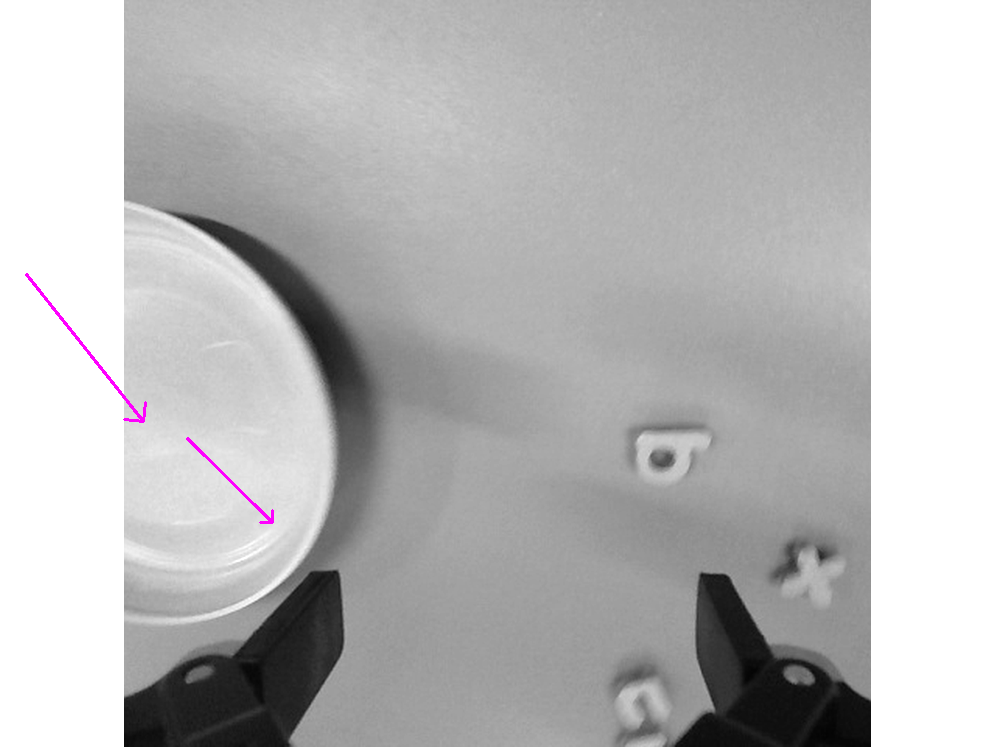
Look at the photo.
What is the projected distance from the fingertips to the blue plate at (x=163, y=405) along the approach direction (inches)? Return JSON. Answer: {"answer_in": 5.0}
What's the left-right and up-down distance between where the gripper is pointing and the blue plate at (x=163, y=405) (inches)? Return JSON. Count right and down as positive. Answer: {"right_in": -7.0, "down_in": -1.5}
